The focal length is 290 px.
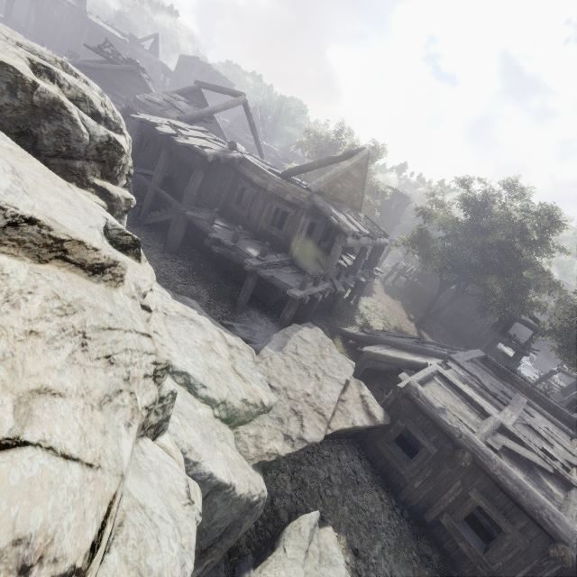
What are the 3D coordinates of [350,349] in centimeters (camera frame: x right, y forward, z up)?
(328, 1532, -323)

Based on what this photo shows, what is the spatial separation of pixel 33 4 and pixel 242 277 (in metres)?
46.5

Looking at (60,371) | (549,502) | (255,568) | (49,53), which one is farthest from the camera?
(49,53)

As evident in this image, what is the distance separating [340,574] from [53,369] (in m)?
6.77

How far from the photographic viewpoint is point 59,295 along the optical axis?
2.04m

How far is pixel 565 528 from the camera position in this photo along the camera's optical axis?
6270 mm

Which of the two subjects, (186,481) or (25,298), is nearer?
(25,298)

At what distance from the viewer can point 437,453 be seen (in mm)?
8117

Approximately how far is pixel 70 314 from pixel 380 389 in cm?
1356

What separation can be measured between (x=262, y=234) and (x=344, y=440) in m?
9.52

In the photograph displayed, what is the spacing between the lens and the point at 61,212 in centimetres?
246

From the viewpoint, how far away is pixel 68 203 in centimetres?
285

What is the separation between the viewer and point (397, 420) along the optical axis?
8.98 m

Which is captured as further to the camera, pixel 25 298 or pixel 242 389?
pixel 242 389

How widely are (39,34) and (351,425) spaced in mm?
56408

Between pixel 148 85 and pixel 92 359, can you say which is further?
pixel 148 85

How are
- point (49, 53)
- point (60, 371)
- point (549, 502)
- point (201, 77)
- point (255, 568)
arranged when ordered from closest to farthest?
point (60, 371)
point (255, 568)
point (549, 502)
point (49, 53)
point (201, 77)

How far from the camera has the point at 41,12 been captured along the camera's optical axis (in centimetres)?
3544

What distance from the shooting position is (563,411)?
12.9m

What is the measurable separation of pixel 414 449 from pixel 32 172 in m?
12.6

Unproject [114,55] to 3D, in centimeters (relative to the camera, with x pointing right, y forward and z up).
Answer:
(-1353, 2238, 1807)

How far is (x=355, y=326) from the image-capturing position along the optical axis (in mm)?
18078

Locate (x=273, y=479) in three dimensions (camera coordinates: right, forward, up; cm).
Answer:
(-37, 721, -477)
